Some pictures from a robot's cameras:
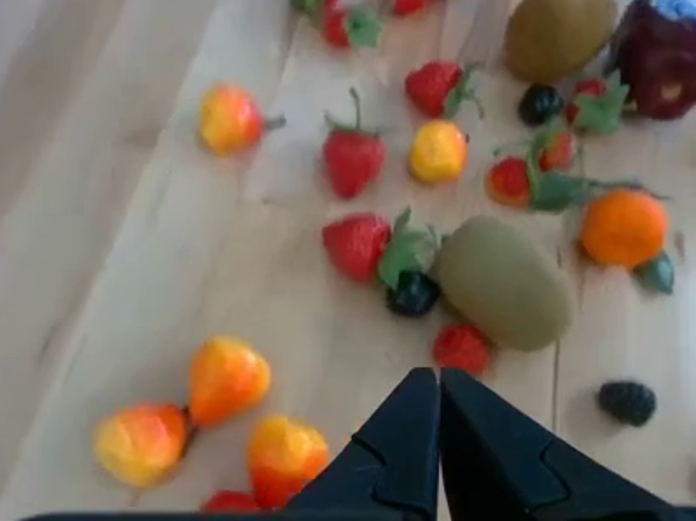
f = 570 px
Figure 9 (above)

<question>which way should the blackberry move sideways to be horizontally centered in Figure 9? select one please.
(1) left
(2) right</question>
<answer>(1)</answer>
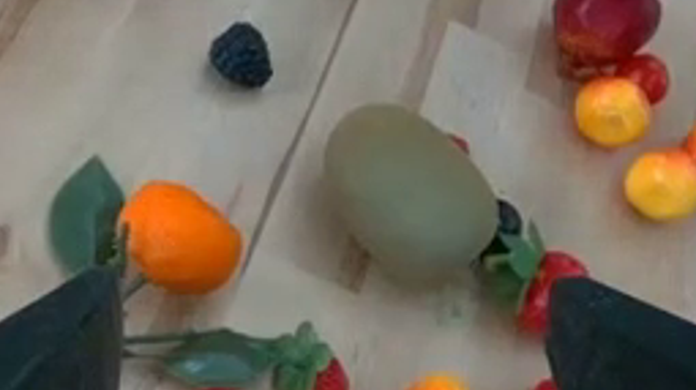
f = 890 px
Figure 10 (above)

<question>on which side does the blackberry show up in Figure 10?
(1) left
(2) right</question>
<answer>(1)</answer>
